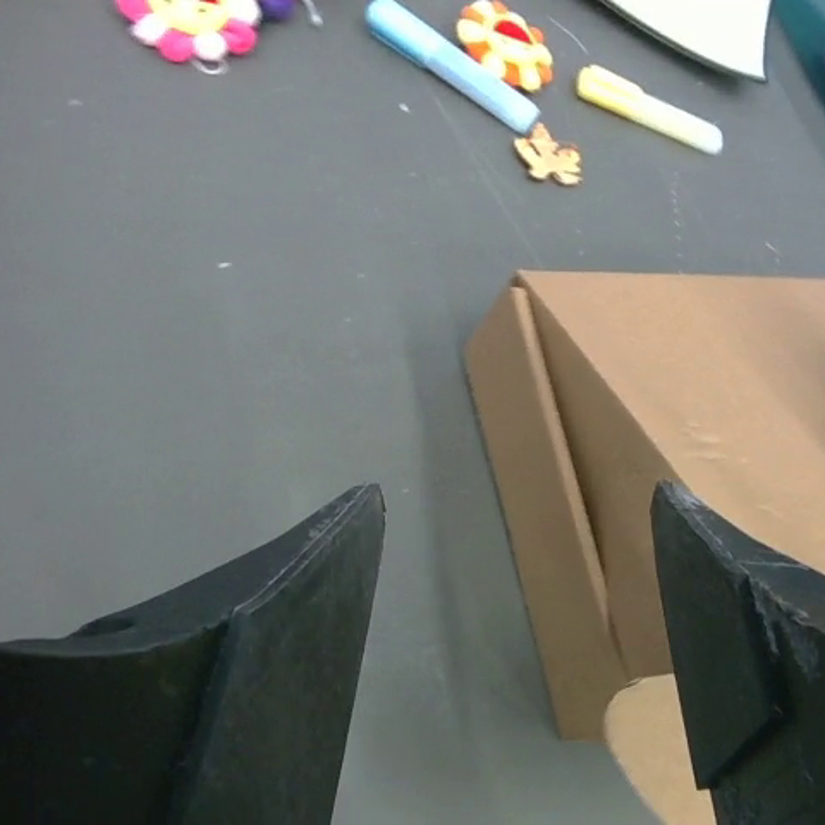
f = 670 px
Question: Pushing the box at pixel 617,385 from its left side in the image, would it travel toward the middle or the edge of the photo?
Answer: the edge

Question: If this photo were printed on thin paper and viewed from the back against a light, which side would the box at pixel 617,385 be on, left or right?
Answer: left

